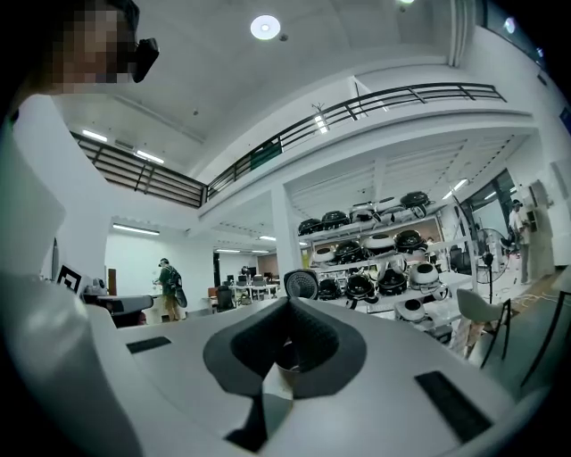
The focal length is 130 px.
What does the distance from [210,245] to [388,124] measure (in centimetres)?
567.8

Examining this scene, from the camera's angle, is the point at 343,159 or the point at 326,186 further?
the point at 326,186

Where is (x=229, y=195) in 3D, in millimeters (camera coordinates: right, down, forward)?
(-1138, -727, 2451)

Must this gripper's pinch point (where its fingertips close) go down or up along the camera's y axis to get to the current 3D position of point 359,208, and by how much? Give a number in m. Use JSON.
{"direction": "up", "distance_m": 0.338}

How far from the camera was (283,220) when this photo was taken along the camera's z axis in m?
1.77

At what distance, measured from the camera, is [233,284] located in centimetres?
582.7

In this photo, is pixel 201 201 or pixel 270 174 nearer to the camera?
pixel 270 174

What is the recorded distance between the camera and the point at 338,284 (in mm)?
1745

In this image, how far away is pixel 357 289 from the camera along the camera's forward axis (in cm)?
137.1

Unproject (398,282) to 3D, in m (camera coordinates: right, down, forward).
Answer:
(1.156, 0.517, 1.145)

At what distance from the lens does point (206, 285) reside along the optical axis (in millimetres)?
4074

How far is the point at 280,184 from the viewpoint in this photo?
1.90 m

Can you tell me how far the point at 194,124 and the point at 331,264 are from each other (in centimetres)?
559.1

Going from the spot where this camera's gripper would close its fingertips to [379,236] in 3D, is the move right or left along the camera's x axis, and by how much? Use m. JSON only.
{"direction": "right", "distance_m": 0.989}

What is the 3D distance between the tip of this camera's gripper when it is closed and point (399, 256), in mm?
1520

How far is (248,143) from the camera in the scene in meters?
3.81

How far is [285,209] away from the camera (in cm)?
178.2

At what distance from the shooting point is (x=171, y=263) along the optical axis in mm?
3243

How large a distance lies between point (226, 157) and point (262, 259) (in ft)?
18.10

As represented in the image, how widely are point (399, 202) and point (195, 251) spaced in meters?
5.26

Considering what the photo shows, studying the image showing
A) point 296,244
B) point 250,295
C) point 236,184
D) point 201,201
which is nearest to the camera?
point 296,244

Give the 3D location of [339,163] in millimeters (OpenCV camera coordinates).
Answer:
(654, -893, 1560)

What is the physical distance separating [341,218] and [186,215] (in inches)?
134.55

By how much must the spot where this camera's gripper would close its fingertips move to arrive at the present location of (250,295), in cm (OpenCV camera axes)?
(-174.0, 281.2, 564.4)

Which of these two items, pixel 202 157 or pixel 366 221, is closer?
pixel 366 221

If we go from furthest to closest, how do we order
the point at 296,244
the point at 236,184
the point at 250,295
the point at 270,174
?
the point at 250,295
the point at 236,184
the point at 270,174
the point at 296,244

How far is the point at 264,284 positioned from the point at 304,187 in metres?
4.73
